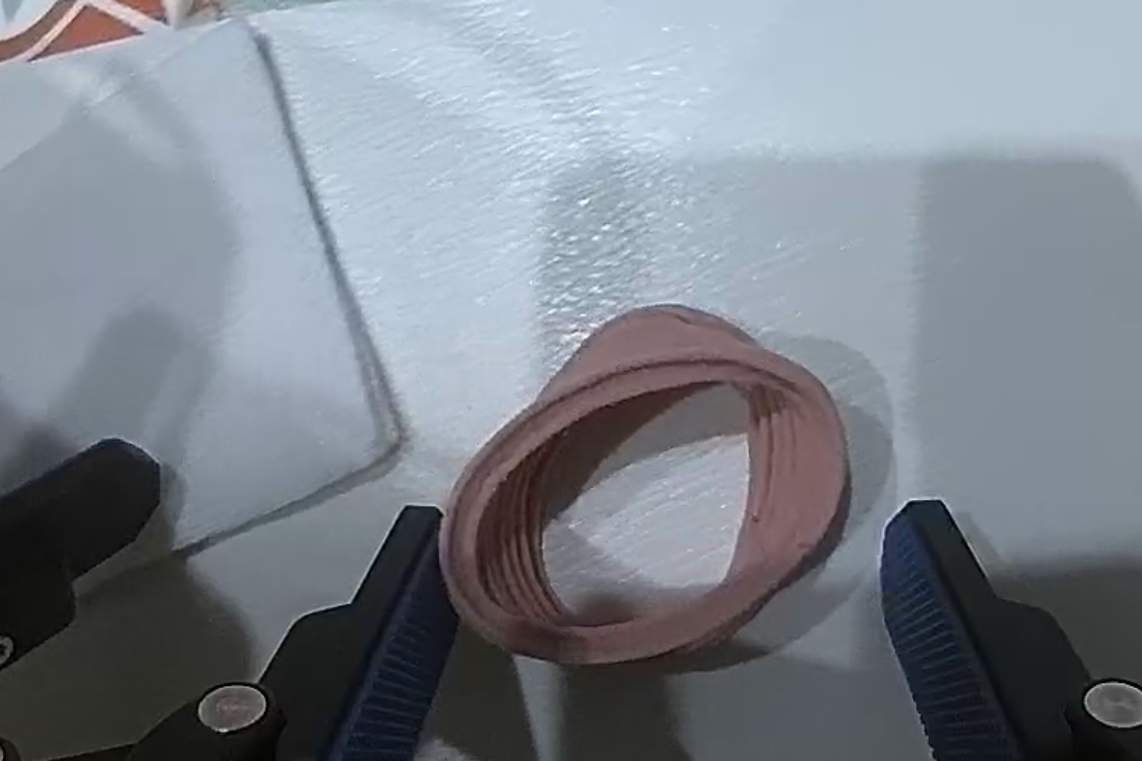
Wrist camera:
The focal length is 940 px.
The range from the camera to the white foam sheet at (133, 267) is 13 cm.
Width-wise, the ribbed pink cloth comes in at 5 cm.
